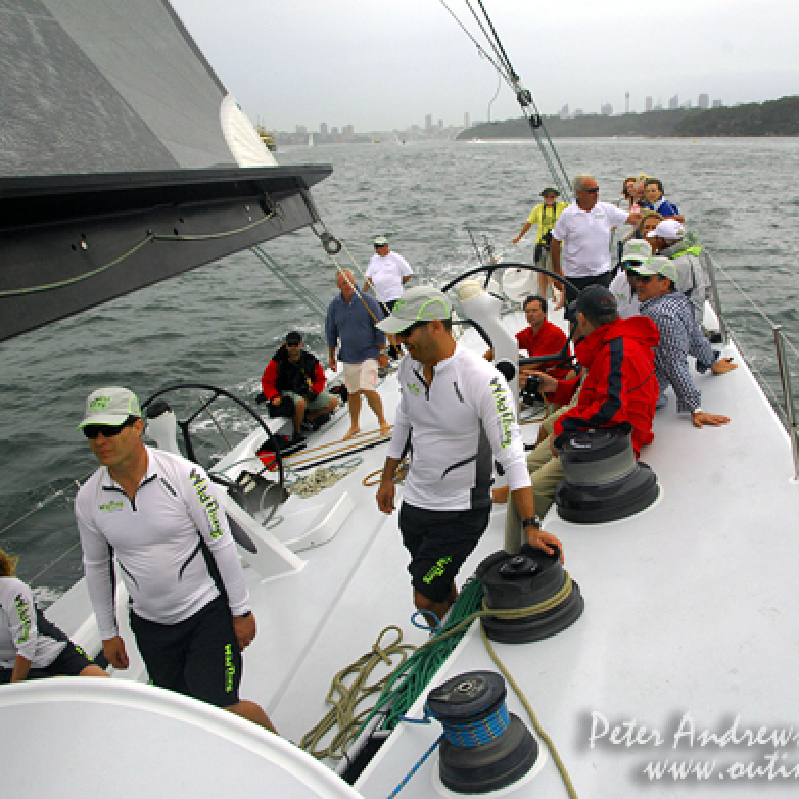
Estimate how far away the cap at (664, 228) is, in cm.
545.0
